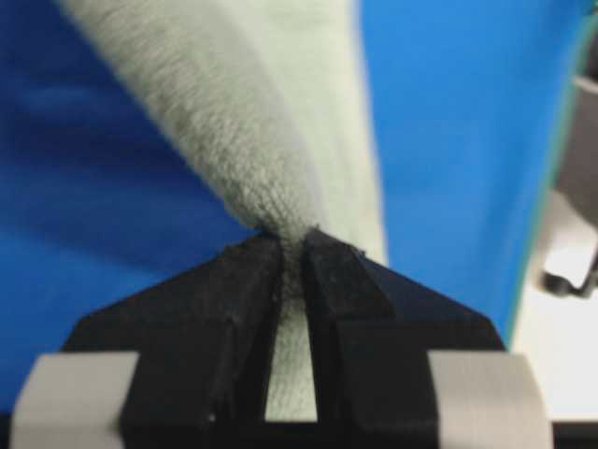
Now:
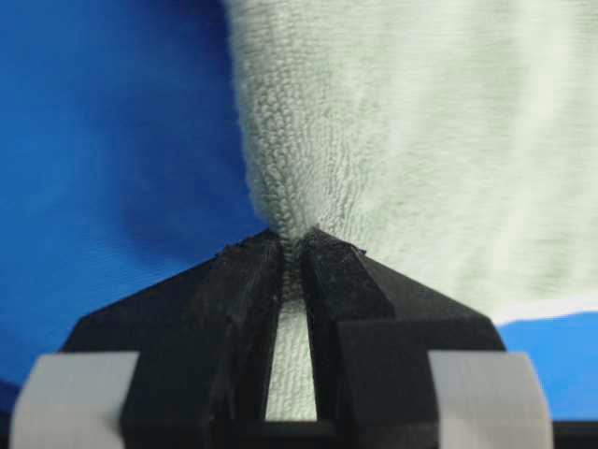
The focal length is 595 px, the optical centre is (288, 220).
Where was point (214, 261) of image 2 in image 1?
on the gripper
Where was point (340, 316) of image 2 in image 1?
on the gripper
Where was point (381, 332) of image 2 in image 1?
on the gripper
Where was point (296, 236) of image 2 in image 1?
moved
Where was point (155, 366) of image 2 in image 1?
on the gripper
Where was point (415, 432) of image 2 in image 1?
on the gripper
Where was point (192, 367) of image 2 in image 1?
on the gripper
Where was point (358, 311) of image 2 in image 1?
on the gripper
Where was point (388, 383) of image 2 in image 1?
on the gripper
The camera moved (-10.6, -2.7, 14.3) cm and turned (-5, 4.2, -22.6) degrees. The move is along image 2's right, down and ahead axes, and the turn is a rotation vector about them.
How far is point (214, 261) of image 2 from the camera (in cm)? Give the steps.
In image 1: it moves with the camera, so can't triangulate
Estimated depth ≈ 12.5 cm
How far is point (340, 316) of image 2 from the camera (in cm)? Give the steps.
In image 1: it moves with the camera, so can't triangulate
Estimated depth ≈ 9.5 cm
